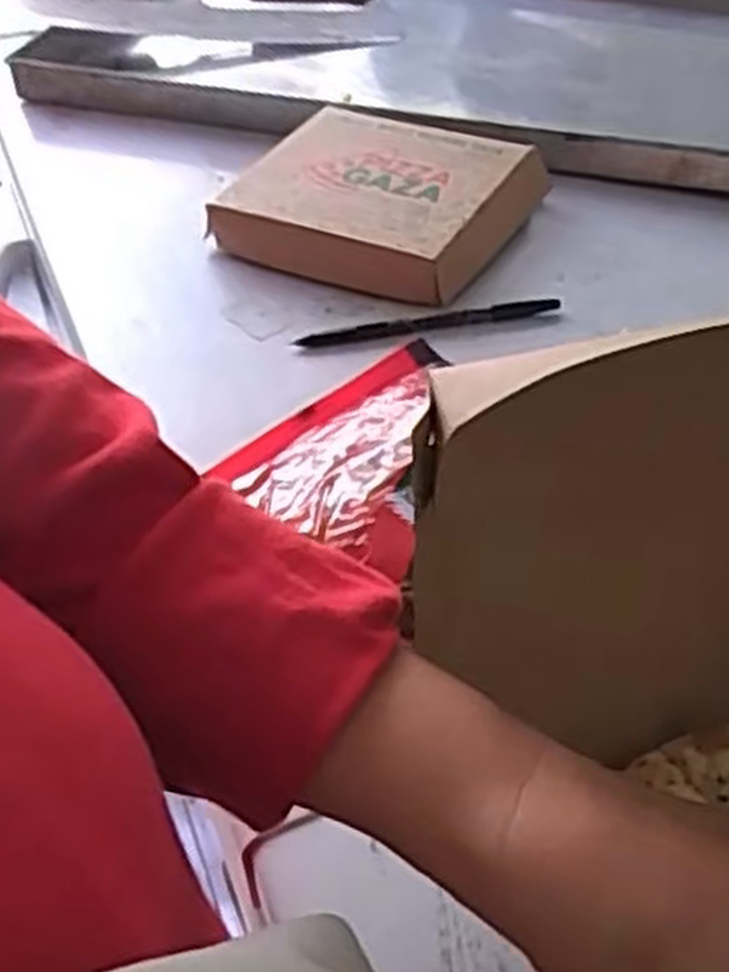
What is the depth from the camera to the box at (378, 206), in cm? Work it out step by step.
Edge pixels: (233, 180), (516, 234)
Real size across the line of sight ≈ 18.3 cm
Apparent size = sqrt((516 - 233)^2 + (234 - 180)^2) = 288 px
Focal length ≈ 1070 px
Depth = focal length * real size / apparent size = 1070 * 18.3 / 288 = 68.0 cm
